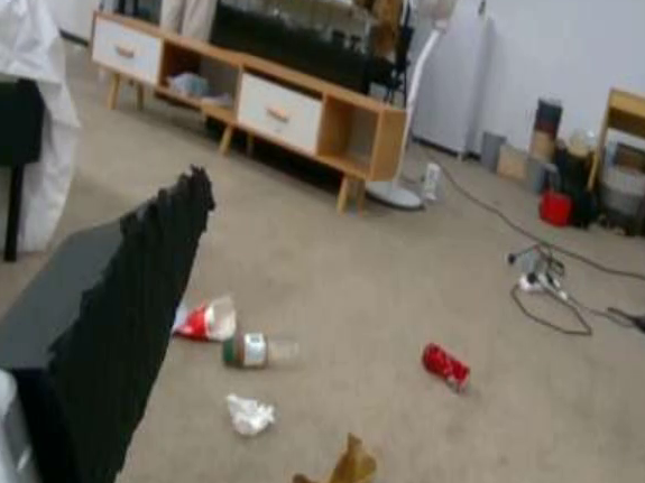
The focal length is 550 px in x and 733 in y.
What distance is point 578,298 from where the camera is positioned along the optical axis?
2.271 m

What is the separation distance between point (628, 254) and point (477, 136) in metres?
2.236

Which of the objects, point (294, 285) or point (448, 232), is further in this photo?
point (448, 232)

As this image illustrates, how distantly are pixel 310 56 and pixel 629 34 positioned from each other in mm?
3437

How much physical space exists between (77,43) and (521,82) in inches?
154.83

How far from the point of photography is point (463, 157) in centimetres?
516.9

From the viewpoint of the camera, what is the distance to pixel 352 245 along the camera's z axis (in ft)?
7.078

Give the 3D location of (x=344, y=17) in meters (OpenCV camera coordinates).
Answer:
(0.170, -1.255, 3.992)

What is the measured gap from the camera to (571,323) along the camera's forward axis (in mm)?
1993

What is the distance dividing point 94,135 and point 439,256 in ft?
5.252

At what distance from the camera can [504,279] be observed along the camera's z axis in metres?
2.245

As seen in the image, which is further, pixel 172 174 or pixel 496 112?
pixel 496 112

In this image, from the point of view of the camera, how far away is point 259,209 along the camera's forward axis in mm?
2252

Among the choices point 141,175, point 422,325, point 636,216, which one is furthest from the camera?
point 636,216

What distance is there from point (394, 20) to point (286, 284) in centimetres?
302.8

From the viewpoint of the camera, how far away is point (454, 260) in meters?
2.314

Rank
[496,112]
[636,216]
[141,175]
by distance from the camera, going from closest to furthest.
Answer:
1. [141,175]
2. [636,216]
3. [496,112]

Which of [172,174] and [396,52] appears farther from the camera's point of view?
[396,52]

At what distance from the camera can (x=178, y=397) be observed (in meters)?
1.130

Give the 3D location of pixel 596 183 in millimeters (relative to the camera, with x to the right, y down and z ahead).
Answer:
(2092, -333, 3944)

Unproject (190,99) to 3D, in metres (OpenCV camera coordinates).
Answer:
(-0.665, -0.551, 2.849)

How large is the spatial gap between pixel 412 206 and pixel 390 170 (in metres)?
0.361

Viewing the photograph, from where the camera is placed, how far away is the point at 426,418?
4.122 feet
